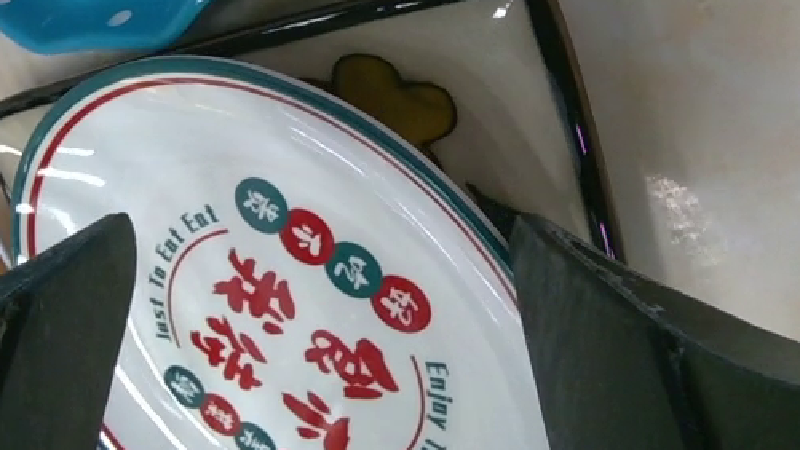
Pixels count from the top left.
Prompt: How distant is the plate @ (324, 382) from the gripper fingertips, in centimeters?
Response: 8.9

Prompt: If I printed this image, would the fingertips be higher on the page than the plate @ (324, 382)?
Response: yes

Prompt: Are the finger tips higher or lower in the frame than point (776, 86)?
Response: lower

